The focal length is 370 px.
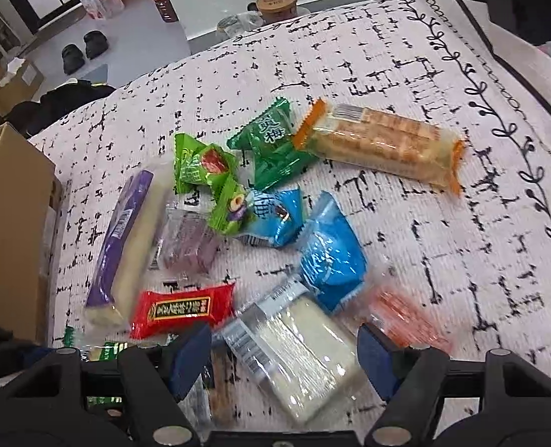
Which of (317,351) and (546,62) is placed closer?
(317,351)

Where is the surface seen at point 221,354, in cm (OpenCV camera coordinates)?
(-3.0, 7.2, 19.7)

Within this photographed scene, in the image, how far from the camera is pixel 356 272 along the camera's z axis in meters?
0.180

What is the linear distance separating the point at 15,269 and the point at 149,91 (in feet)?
0.771

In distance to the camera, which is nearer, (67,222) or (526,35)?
(526,35)

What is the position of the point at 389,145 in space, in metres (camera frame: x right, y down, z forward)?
(0.065, -0.046, 0.205)

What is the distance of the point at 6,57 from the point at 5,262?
312.0cm

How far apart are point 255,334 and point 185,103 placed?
245 millimetres

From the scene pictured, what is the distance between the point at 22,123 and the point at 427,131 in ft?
4.932

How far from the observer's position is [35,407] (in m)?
0.054

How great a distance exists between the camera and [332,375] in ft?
0.535

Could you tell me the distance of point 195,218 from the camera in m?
0.237

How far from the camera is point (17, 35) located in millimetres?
2246

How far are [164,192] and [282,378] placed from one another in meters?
0.170

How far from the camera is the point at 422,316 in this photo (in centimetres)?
16.6

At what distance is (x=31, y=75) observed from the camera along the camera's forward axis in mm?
1569

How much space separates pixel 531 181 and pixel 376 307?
127 mm

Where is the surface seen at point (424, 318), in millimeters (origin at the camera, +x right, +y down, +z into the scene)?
(71, 45, 165)

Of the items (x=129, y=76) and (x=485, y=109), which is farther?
(x=129, y=76)

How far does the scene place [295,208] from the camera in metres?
0.234

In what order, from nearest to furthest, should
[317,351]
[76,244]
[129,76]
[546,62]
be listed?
[317,351] → [546,62] → [76,244] → [129,76]

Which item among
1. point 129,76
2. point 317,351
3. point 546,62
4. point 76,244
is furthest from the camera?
point 129,76

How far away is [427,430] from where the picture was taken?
5.6 centimetres
